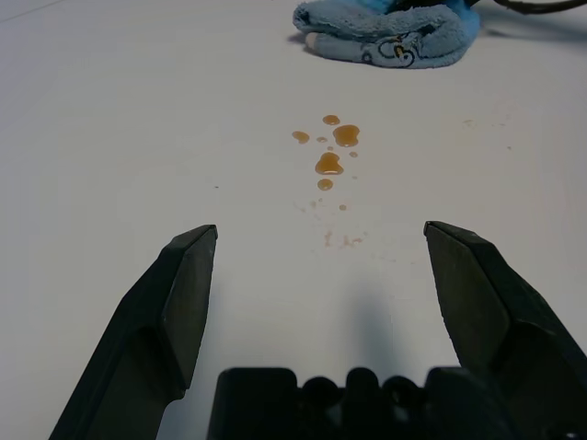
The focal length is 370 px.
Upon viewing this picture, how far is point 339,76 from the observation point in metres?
0.31

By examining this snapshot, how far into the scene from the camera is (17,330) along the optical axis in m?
0.15

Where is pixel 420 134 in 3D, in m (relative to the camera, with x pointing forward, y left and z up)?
(0.258, -0.090, 0.061)

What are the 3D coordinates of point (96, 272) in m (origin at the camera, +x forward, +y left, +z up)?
(0.170, 0.093, -0.025)

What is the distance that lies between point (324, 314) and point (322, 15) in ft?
0.95

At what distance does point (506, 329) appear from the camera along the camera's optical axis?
73mm

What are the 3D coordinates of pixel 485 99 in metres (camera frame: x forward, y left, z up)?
(0.293, -0.156, 0.098)

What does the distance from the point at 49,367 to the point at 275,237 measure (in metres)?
0.11

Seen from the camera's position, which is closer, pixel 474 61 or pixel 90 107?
pixel 90 107

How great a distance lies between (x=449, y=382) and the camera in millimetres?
59

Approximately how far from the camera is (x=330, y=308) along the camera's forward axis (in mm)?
163

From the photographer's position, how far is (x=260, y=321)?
0.514 feet

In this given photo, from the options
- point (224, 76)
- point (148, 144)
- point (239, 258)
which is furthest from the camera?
point (224, 76)

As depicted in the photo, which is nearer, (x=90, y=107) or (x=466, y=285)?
(x=466, y=285)

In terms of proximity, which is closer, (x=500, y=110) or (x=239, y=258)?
(x=239, y=258)

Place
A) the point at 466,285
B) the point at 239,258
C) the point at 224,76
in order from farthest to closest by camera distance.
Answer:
the point at 224,76
the point at 239,258
the point at 466,285

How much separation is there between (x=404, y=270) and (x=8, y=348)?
174 mm

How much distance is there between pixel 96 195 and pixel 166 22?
0.837 ft

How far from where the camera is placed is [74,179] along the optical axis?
211 millimetres

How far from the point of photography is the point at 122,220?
0.19 m

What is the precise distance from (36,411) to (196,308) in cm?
8.5

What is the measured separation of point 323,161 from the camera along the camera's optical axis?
9.17 inches

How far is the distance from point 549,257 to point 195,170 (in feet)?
0.66
